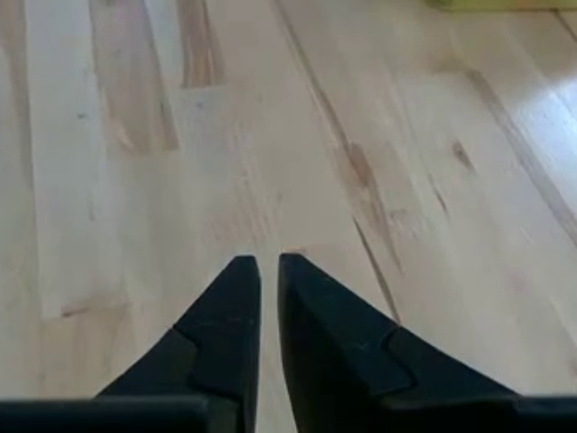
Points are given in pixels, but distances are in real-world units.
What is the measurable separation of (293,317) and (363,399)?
0.089 ft

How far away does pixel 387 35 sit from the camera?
418 mm

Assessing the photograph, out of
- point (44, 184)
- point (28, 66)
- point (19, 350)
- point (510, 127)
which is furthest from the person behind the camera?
point (510, 127)

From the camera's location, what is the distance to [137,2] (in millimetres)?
402

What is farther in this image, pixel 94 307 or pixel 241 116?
pixel 241 116

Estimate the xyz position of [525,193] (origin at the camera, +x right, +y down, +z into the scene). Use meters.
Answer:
(0.142, -0.015, 0.359)

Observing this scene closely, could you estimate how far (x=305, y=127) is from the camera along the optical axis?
14.22 inches

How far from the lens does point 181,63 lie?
0.38m

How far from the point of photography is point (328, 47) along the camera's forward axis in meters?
0.40

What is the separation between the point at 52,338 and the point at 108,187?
0.299ft

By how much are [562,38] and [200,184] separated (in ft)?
0.99

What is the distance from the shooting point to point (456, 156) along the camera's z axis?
0.37 meters

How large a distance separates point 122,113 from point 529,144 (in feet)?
0.86

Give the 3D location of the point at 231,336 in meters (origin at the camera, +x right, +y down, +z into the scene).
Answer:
(-0.008, 0.015, 0.073)

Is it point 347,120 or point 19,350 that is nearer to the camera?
point 19,350

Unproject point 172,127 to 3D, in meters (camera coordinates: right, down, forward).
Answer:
(-0.073, -0.056, 0.346)

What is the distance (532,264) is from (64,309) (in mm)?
254

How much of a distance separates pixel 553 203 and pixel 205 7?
268 mm

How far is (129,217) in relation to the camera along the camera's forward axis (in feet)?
1.01

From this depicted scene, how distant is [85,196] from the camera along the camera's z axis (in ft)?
1.02

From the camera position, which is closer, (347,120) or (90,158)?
(90,158)

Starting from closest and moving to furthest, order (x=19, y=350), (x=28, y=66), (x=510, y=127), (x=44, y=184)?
(x=19, y=350) < (x=44, y=184) < (x=28, y=66) < (x=510, y=127)

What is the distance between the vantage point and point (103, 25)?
38.5cm
